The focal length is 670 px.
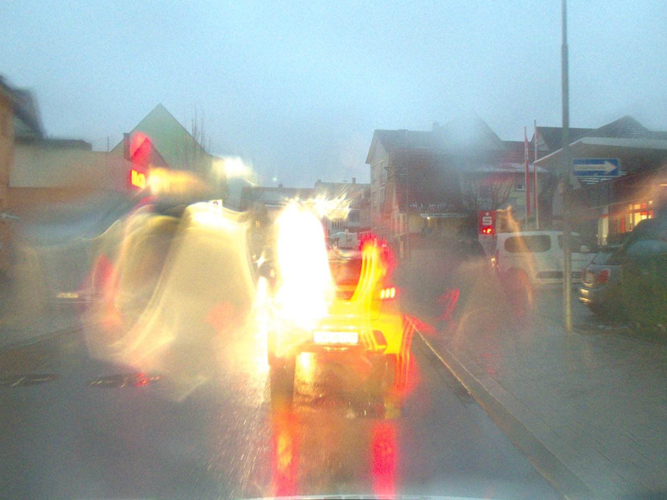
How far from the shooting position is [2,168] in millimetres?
26151

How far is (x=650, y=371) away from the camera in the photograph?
7573 millimetres

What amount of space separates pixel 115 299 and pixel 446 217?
40056 millimetres

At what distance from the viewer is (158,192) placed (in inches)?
1383

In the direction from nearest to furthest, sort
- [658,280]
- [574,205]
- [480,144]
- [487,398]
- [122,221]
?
[487,398]
[658,280]
[574,205]
[122,221]
[480,144]

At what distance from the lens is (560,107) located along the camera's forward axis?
11281mm

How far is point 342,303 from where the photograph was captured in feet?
25.1

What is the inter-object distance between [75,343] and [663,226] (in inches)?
491

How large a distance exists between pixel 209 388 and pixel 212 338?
3780 millimetres

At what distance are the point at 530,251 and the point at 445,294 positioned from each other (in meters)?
2.99

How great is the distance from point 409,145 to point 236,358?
61048 mm

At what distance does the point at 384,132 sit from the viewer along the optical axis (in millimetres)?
70466

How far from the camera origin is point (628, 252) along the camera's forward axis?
10.8m

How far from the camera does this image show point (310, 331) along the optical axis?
25.0 ft

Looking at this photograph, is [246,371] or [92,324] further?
[92,324]

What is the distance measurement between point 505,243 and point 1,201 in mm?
19143

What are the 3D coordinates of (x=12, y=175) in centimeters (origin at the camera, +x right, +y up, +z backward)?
(-1250, 276, -2640)

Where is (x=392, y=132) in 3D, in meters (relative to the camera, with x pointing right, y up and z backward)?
(6.25, 11.82, -70.89)

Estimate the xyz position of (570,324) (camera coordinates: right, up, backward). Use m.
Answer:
(3.98, -1.19, -11.27)

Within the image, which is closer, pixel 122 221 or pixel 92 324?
pixel 92 324

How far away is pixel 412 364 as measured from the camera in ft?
25.8

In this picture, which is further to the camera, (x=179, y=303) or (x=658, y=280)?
(x=179, y=303)

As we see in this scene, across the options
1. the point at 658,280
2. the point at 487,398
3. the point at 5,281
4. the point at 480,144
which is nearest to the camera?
the point at 487,398
